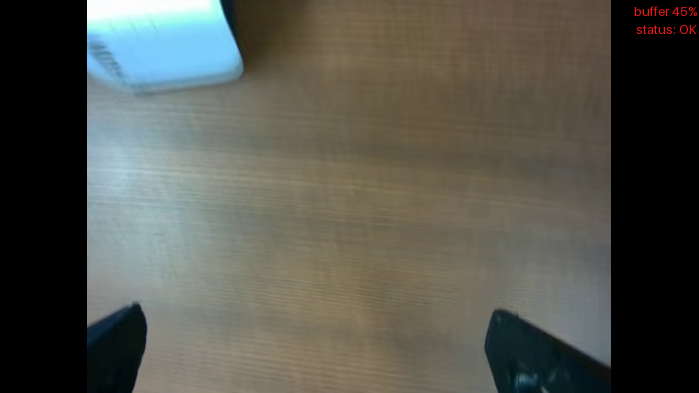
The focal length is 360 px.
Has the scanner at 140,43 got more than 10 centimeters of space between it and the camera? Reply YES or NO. YES.
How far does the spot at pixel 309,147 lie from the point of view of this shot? 21.1 centimeters.
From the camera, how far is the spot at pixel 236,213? 20.7 centimeters.
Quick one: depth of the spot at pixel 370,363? 19.9 centimeters.
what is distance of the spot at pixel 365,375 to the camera 19.8 centimeters.
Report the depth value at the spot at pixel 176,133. 21.1 centimeters.
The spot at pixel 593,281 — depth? 20.4 centimeters.
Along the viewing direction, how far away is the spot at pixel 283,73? 21.5 centimeters.
